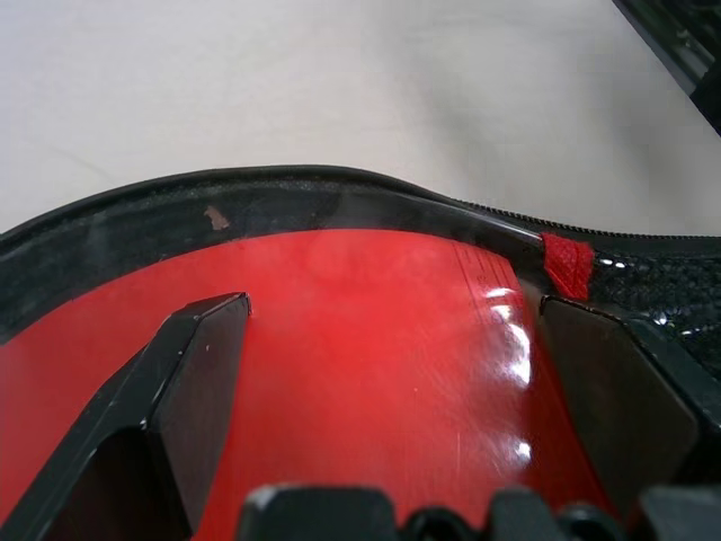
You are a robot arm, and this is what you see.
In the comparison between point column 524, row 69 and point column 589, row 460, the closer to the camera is point column 589, row 460.
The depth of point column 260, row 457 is 88 millimetres.
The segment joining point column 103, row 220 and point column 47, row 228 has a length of 13 millimetres.
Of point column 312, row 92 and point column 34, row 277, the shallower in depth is point column 34, row 277.
